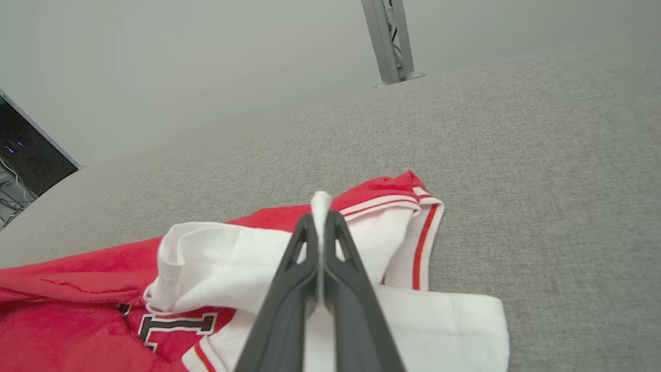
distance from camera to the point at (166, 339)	181 mm
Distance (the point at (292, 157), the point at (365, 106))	98 mm
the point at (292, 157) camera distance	297 mm
